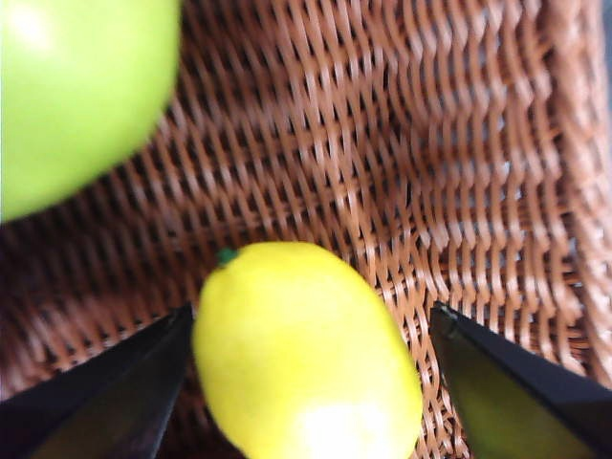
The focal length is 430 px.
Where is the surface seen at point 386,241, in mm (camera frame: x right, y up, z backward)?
(28, -4, -164)

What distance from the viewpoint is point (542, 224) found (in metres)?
0.132

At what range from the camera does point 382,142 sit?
6.15 inches

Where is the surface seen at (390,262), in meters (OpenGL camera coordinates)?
(0.030, -0.012, -0.166)

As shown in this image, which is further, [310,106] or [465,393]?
[310,106]

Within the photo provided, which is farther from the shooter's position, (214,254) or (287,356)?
(214,254)

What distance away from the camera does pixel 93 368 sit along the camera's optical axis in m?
0.092

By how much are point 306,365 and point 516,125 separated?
0.090 meters

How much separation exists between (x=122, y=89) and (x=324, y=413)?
0.083 metres

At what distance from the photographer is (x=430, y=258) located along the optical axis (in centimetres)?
16.7

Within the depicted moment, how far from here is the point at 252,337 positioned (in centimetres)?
10.7

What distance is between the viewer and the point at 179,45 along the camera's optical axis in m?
0.132

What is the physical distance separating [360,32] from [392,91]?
0.072 ft

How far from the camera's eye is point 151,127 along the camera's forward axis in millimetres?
99

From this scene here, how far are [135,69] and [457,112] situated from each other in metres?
0.098

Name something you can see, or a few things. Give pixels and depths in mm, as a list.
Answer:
- lemon (306, 364): 105 mm

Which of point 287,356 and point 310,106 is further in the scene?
point 310,106

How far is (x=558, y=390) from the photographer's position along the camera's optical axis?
0.270 feet
